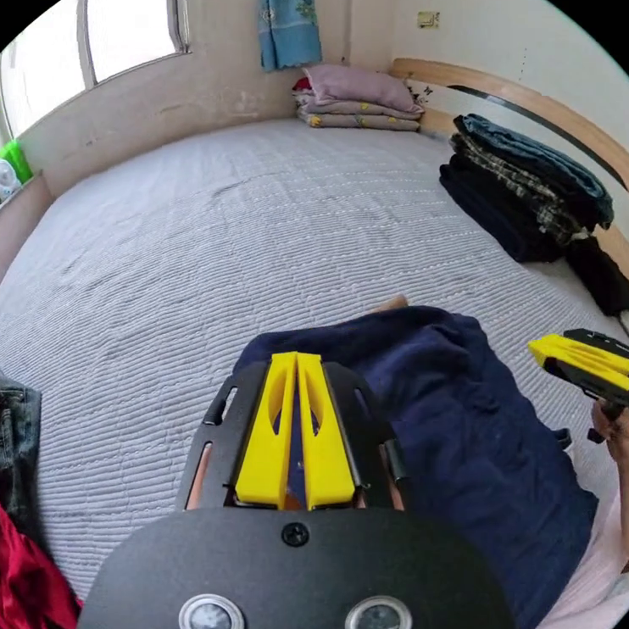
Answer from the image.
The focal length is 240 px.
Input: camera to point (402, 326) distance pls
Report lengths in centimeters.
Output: about 27 centimeters
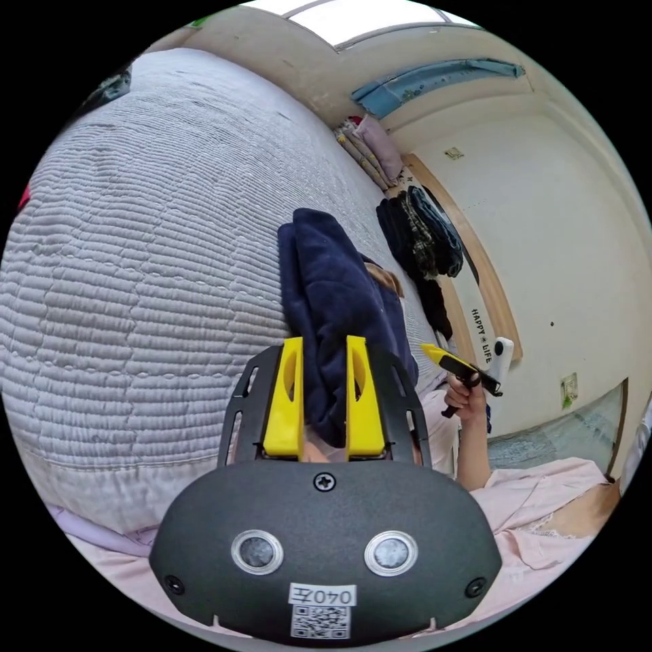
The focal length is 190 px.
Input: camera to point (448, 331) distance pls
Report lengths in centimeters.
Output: about 107 centimeters
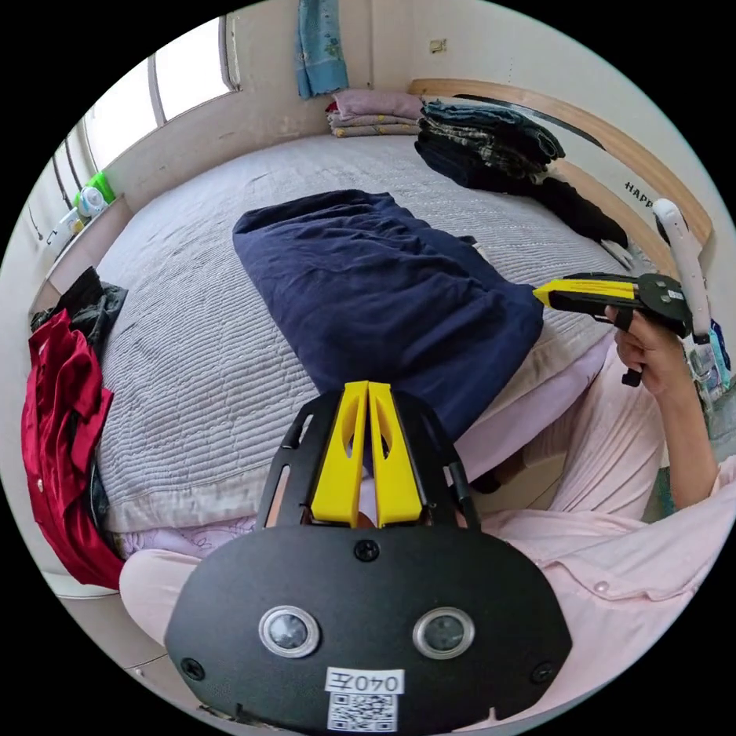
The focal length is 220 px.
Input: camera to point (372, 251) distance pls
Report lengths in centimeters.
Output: about 26 centimeters
